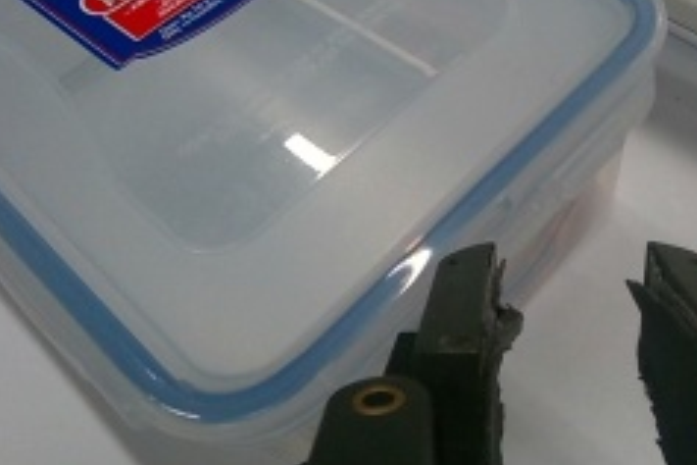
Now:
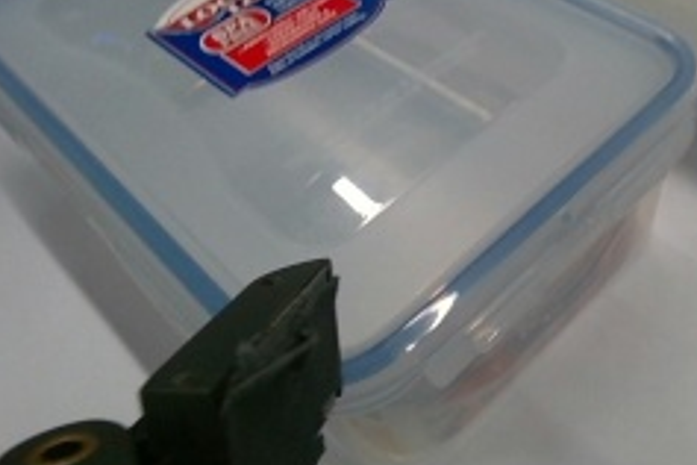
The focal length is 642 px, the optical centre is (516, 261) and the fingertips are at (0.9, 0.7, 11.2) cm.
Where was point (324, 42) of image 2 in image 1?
out of view
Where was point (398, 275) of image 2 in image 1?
[317, 275]
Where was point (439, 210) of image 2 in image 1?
[368, 193]
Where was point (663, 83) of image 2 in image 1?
[620, 38]
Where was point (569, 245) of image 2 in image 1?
[509, 237]
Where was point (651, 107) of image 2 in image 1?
[605, 66]
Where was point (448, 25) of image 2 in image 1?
out of view
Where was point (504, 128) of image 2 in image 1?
[440, 94]
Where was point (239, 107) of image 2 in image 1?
[127, 80]
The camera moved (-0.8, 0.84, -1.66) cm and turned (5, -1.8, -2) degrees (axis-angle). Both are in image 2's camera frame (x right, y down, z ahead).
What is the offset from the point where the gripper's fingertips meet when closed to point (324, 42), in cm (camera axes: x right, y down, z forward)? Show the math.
In image 1: out of view, so can't triangulate
Estimated depth: about 16.5 cm
Right of the camera = (x - centre x) * depth / focal length = (324 - 516) * 16.5 / 642 = -4.9 cm
Down from the camera = (y - centre y) * depth / focal length = (42 - 261) * 16.5 / 642 = -5.6 cm
From the fingertips = (right, down, depth) - fingertips = (-4.9, -5.6, 16.5) - (0.9, 0.7, 11.2) = (-5.8, -6.3, 5.3) cm
Would closing now pinch that exact spot? no
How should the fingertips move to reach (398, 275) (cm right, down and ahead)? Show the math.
In image 1: (317, 275)
Lens distortion: small
Without the rotation = (317, 275) rotated by (-5, 1.8, 2) degrees = (337, 324)
Shift in x = 337 - 398 = -61 px
Pixels from centre = 337 - 516 = -179 px
Depth = (focal length * move right - pixels from centre * move ahead) / shift = (642 * (-0.8) - (-179) * (-1.66)) / (-61) = (-513.6 - 297.14) / (-61) = -810.74 / (-61) = 13.3 cm
Right of the camera = (x - centre x) * depth / focal length = (398 - 516) * 13.3 / 642 = -2.4 cm
Down from the camera = (y - centre y) * depth / focal length = (275 - 261) * 13.3 / 642 = 0.3 cm
From the fingertips = (right, down, depth) - fingertips = (-2.4, 0.3, 13.3) - (0.9, 0.7, 11.2) = (-3.3, -0.4, 2.1) cm
Would closing now pinch that exact spot? no
